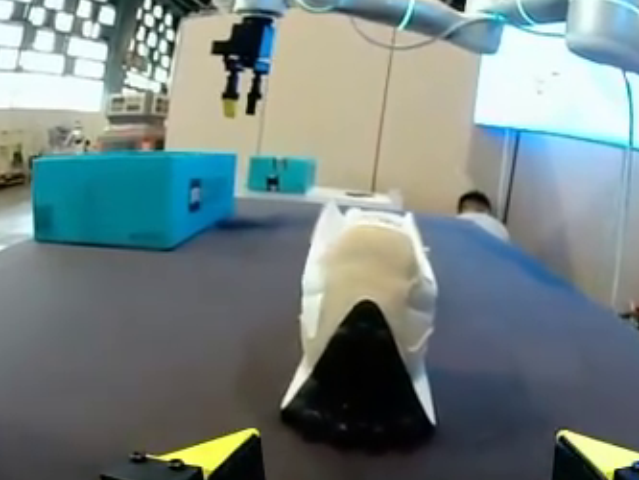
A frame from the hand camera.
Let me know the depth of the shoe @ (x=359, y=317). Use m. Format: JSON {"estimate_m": 0.196}
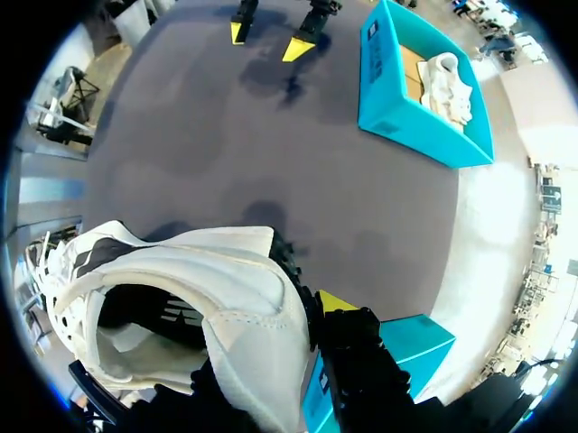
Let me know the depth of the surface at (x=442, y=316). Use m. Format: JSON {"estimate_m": 0.431}
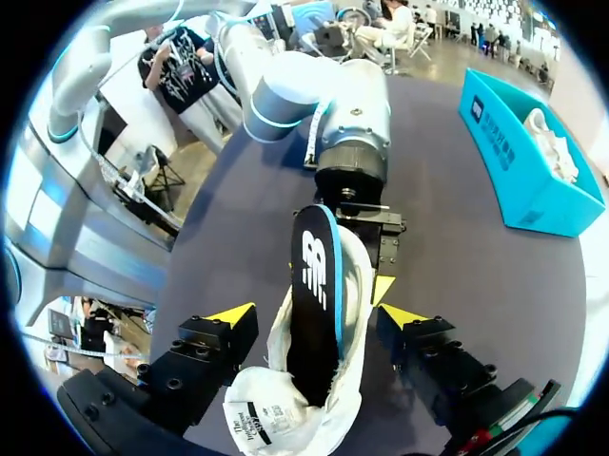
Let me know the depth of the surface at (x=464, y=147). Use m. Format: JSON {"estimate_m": 0.314}
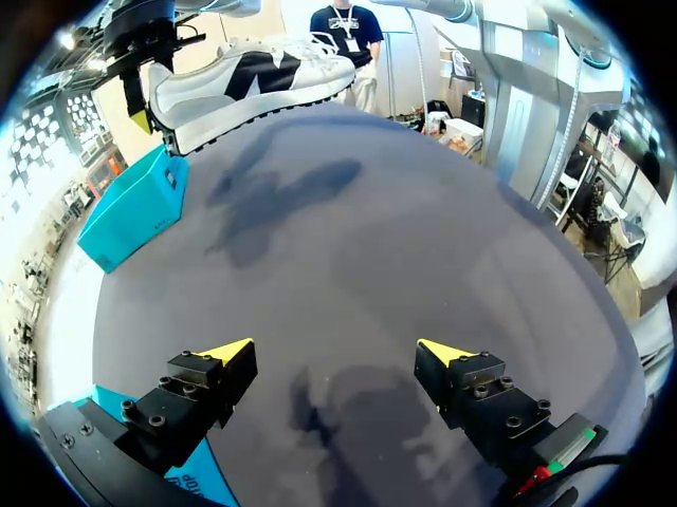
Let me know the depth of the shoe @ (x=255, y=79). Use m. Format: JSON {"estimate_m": 0.175}
